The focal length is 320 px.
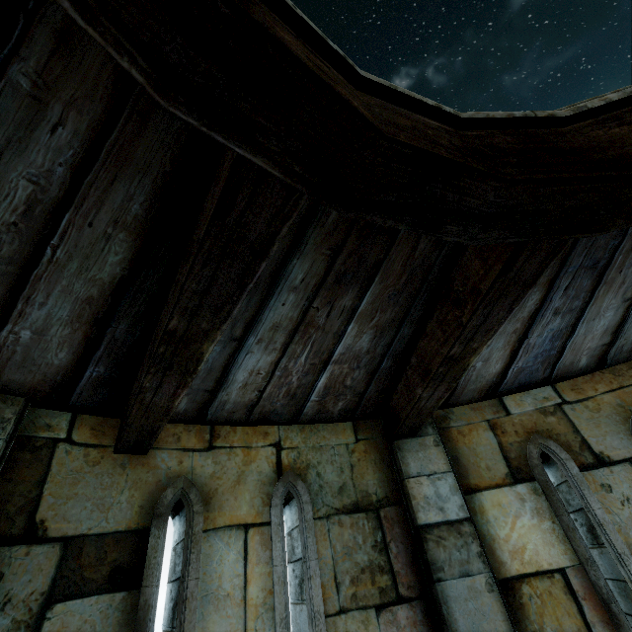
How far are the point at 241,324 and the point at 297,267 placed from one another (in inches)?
21.3

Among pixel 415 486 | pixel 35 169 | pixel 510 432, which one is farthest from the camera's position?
pixel 510 432

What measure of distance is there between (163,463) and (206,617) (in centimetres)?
108

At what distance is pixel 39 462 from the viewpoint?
2.14 metres

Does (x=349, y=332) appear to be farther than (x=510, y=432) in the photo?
No

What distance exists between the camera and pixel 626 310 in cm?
239

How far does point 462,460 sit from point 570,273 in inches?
82.7

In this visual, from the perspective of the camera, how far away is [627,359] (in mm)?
3143

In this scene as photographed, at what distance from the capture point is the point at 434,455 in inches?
121

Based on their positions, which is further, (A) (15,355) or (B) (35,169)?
(A) (15,355)

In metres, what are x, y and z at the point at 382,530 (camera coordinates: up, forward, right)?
(-1.89, 2.78, 0.59)

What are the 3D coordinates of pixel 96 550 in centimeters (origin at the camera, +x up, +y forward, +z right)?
(-154, 207, -144)

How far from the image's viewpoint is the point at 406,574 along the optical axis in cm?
260

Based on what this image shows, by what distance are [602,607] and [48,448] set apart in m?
4.26

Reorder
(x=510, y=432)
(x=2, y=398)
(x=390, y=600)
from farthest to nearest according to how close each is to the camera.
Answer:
(x=510, y=432)
(x=390, y=600)
(x=2, y=398)

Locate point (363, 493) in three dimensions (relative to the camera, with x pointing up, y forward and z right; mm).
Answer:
(-1659, 2957, 448)

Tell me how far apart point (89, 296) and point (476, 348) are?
2138 mm

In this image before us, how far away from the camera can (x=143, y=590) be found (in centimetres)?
206

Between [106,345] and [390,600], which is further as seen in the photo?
[390,600]

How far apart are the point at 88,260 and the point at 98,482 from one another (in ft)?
5.88

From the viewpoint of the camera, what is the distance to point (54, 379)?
6.72 ft

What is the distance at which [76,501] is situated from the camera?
7.06 ft

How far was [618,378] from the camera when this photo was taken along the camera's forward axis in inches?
124
